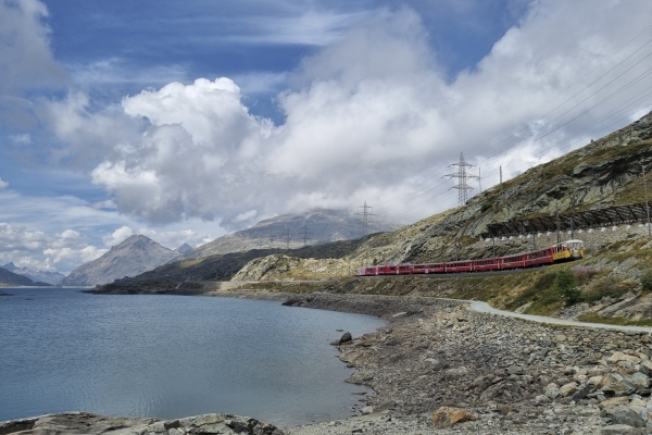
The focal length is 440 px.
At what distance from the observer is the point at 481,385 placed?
2483cm

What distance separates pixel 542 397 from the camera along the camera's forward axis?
20.3 m

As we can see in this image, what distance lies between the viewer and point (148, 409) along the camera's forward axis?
98.7 feet

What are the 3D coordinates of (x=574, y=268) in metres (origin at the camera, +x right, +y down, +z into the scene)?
(25.39, 5.17, 45.50)

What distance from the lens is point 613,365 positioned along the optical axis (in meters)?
21.2

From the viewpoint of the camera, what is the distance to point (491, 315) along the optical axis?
44969 millimetres

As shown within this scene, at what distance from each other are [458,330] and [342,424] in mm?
24053

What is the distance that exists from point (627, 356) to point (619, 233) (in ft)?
204

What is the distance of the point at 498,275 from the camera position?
260 feet

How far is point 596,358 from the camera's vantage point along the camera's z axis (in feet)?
76.0

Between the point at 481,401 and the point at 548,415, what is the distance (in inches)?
218

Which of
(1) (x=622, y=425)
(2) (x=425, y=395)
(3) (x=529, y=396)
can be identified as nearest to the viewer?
(1) (x=622, y=425)

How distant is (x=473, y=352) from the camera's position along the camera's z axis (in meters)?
33.7

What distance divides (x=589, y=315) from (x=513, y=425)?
21002 mm

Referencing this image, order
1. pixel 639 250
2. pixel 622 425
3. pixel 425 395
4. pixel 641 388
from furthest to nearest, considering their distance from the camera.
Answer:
pixel 639 250 > pixel 425 395 > pixel 641 388 > pixel 622 425

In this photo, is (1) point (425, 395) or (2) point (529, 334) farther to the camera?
(2) point (529, 334)

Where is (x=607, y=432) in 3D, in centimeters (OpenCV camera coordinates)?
(846, 644, 1335)

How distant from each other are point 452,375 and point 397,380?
17.2 feet

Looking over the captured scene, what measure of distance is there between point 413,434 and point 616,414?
7.82 m

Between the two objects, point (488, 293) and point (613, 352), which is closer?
point (613, 352)

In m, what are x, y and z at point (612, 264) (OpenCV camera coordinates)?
(26.52, 4.38, 41.22)

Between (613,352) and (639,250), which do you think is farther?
(639,250)

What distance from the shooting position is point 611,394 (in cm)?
1761
